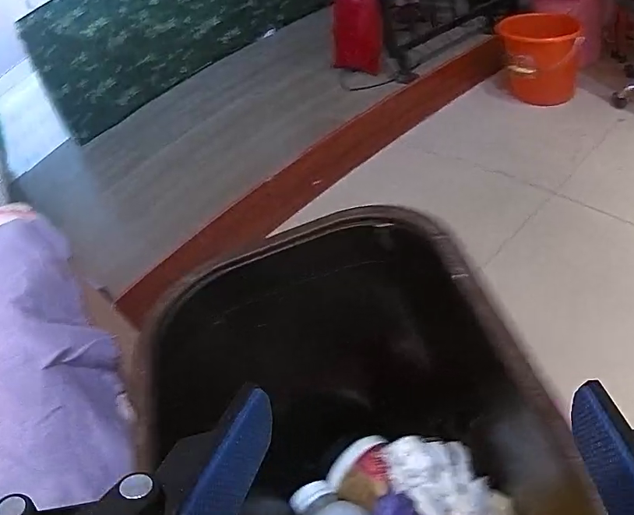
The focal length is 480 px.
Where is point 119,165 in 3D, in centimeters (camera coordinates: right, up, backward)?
(-80.7, 36.1, -179.3)

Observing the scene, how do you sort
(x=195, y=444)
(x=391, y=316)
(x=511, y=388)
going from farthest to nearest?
1. (x=391, y=316)
2. (x=511, y=388)
3. (x=195, y=444)

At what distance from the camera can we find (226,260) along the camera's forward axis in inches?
12.82

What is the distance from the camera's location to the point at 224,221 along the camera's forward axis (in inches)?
49.88

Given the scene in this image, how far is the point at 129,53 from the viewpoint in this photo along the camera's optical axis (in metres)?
2.090

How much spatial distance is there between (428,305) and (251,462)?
22.1cm

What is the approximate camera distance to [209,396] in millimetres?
330

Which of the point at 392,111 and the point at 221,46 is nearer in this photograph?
the point at 392,111

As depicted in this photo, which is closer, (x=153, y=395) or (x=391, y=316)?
(x=153, y=395)

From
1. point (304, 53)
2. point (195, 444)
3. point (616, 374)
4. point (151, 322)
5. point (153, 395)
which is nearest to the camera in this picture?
point (195, 444)

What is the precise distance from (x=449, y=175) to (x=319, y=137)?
0.397 meters

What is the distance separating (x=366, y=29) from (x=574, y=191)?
904mm

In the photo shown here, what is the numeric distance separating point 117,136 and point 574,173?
1905 millimetres

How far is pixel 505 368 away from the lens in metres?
0.205

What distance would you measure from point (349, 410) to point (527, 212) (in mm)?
852

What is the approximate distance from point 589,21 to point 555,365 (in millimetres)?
1315

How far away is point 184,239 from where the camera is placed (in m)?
1.236

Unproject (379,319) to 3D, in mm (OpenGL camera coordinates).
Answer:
(46, -46, -354)

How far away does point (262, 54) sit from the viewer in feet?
7.154

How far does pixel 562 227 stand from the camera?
3.323 ft

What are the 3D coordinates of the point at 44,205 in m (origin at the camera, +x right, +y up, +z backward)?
(-1.209, 0.225, -1.850)

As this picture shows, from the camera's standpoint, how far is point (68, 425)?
0.244m

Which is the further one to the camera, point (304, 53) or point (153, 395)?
point (304, 53)
